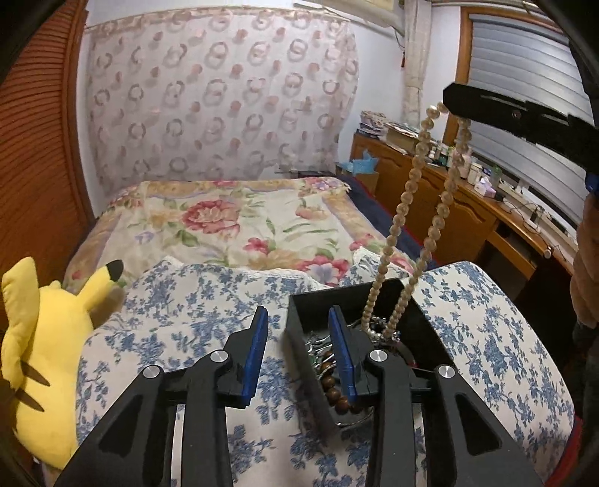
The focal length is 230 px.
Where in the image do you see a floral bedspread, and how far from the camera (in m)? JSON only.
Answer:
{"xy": [232, 225], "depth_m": 0.894}

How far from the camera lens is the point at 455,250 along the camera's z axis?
3.969ft

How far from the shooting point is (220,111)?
4.817 feet

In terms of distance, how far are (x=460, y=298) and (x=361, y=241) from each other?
59.8cm

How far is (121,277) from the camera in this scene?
542mm

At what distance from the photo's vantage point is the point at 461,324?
10.45 inches

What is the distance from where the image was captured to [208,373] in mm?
67

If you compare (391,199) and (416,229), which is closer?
(416,229)

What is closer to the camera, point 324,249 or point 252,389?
point 252,389

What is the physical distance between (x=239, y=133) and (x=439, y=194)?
1572mm

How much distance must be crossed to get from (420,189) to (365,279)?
3.781 ft

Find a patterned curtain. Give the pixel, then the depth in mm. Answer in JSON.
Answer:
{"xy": [217, 101], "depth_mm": 1411}

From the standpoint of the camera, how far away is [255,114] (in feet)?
5.214

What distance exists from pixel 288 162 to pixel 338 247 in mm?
1385

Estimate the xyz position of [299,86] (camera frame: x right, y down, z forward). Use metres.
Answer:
(0.002, -1.382, 1.524)

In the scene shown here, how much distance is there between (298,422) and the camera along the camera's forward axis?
0.544 feet

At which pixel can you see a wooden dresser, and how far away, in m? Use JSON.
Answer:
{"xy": [464, 210], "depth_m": 1.117}

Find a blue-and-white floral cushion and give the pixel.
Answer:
(187, 322)

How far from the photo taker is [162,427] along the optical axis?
1.84 inches

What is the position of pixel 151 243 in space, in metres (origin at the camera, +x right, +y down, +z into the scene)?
(-0.542, -0.041, 0.721)

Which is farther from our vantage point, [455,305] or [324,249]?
[324,249]
